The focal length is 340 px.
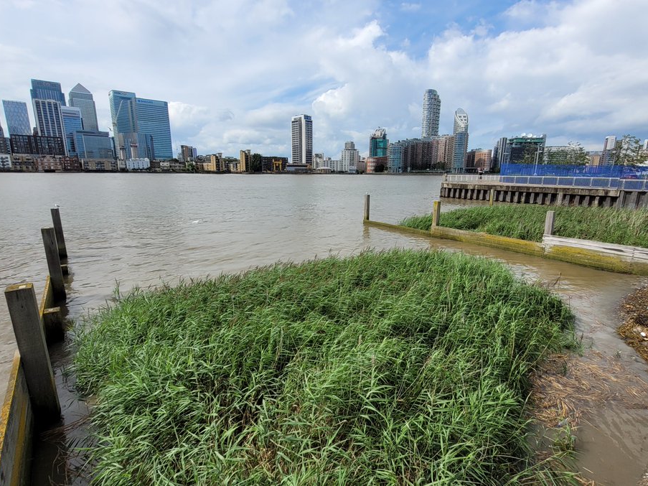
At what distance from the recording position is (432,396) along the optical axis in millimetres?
3673

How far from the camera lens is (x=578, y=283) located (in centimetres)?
899

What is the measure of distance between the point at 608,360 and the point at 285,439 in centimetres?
528

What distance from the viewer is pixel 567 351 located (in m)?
5.51

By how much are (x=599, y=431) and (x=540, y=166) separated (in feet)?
114

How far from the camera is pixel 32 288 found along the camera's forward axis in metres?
3.74

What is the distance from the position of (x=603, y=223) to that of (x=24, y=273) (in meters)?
20.4

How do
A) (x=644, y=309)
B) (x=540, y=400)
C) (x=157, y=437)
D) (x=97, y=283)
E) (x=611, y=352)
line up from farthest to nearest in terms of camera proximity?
(x=97, y=283) → (x=644, y=309) → (x=611, y=352) → (x=540, y=400) → (x=157, y=437)

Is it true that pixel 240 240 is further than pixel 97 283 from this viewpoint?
Yes

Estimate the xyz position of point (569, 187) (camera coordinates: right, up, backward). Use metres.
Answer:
(18.91, 4.29, -25.54)

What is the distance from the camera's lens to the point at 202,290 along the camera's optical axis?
7.06m

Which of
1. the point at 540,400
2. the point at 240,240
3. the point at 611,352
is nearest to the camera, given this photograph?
the point at 540,400

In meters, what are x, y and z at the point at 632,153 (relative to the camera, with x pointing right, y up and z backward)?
(31.64, 9.16, -33.86)

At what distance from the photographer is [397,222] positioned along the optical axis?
22.0 m

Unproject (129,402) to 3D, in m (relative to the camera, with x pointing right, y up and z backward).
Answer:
(-2.16, -1.78, -3.81)

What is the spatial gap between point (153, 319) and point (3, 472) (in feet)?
10.3

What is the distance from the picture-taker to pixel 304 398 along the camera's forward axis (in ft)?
12.0

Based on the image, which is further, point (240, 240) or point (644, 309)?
point (240, 240)

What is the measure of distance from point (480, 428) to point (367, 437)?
44.4 inches

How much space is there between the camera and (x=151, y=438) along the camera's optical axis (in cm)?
342

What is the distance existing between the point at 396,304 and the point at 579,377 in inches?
109

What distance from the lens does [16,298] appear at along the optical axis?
3.58 metres

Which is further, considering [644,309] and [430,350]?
[644,309]
